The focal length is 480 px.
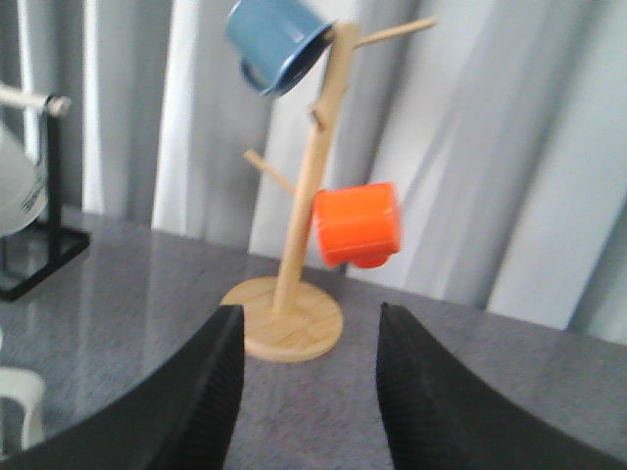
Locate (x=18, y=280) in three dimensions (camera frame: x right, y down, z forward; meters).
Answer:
(-0.290, 0.057, 0.483)

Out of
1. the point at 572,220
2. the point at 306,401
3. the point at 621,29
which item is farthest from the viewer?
the point at 572,220

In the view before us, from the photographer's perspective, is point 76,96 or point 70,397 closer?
point 70,397

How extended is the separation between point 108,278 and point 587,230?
52.5 centimetres

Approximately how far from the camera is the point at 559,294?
571mm

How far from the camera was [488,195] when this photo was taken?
0.563 m

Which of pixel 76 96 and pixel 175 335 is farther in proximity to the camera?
pixel 76 96

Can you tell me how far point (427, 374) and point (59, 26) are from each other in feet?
2.219

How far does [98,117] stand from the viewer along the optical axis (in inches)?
23.77

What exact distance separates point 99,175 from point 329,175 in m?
0.306

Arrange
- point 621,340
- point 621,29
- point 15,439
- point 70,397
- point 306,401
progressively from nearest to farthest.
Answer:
point 15,439 → point 70,397 → point 306,401 → point 621,29 → point 621,340

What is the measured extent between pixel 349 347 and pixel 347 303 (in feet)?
0.260

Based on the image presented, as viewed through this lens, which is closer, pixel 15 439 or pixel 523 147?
pixel 15 439

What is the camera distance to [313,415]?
1.334 feet

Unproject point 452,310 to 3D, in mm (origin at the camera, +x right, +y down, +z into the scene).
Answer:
(174, 107, 593)

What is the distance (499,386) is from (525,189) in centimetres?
22.3

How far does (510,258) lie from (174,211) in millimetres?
425

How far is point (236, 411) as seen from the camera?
0.349 feet

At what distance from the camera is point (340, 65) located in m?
0.406

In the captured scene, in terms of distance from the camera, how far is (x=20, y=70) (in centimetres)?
60.5

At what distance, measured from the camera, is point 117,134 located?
2.047 ft

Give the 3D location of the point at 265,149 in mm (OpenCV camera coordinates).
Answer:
(-56, -94, 609)

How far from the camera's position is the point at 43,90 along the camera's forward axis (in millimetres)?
624
